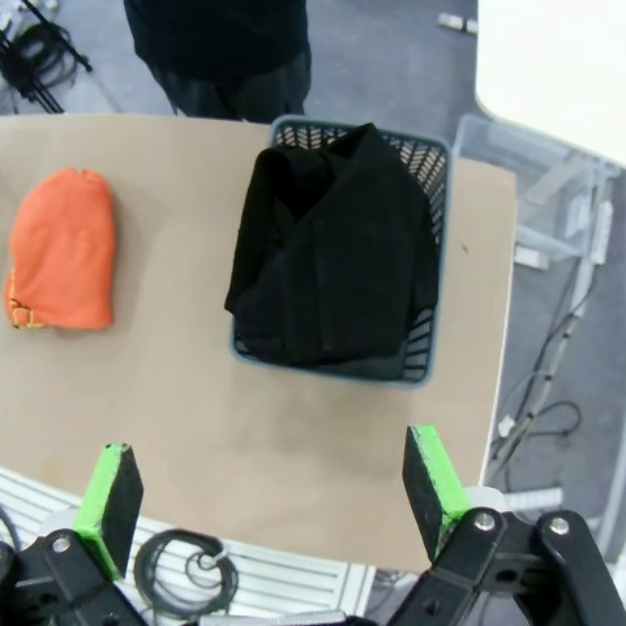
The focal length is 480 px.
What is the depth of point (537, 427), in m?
1.435
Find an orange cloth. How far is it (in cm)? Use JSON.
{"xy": [59, 286], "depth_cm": 60.9}
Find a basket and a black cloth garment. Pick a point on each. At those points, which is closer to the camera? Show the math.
Basket: at (424, 155), depth ≈ 56.2 cm
Black cloth garment: at (334, 274), depth ≈ 44.9 cm
Depths: 44.9 < 56.2
Answer: black cloth garment
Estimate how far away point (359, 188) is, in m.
0.440
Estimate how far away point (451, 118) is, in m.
1.613
